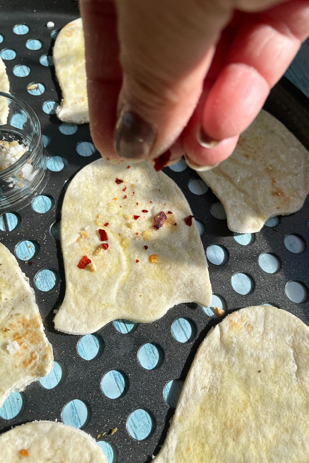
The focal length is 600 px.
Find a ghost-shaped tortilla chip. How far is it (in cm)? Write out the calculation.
Position in the image: (128, 248)
Edges: (124, 317), (133, 164)
Apparent size = sqrt((133 - 124)^2 + (317 - 164)^2) = 153 px
True size: about 6.8 cm
Distance = focal length * true size / apparent size = 600 * 6.8 / 153 = 26.7 cm
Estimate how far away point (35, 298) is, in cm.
25.5
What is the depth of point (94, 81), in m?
0.203
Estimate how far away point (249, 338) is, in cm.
25.4
